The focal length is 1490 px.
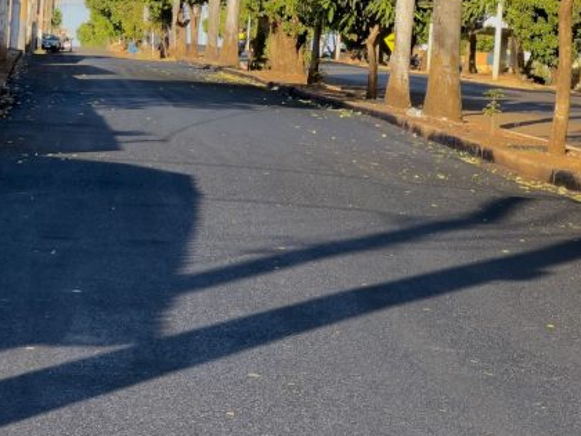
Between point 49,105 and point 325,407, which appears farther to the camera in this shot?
point 49,105

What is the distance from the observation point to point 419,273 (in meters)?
9.82

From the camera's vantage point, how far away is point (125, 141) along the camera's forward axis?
1920cm

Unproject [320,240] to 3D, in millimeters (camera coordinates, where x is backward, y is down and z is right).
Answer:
(-11022, 163, 220)

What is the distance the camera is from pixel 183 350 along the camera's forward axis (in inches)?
281

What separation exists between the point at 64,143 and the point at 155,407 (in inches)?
506

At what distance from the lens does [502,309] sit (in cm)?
872

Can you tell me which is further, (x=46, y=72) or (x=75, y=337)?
(x=46, y=72)

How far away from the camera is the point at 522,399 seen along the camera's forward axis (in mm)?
6536

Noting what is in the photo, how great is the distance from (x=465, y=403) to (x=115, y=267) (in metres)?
3.56

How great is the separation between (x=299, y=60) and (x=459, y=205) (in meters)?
34.1

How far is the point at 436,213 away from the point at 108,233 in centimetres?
353

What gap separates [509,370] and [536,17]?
222 feet

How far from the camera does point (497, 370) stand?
279 inches

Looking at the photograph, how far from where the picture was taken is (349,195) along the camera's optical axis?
14.2m

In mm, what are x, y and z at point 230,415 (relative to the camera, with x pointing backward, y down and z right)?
(-6008, 787, -239)

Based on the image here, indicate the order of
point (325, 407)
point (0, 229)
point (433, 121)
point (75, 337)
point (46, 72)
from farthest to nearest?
point (46, 72) → point (433, 121) → point (0, 229) → point (75, 337) → point (325, 407)

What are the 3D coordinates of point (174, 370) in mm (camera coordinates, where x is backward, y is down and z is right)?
(-6755, 681, -516)

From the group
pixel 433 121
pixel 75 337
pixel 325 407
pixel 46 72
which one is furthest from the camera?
pixel 46 72

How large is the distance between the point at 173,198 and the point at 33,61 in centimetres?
5360

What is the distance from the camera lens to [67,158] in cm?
1644

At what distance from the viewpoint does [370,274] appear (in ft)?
31.5

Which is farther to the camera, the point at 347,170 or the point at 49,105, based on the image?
the point at 49,105
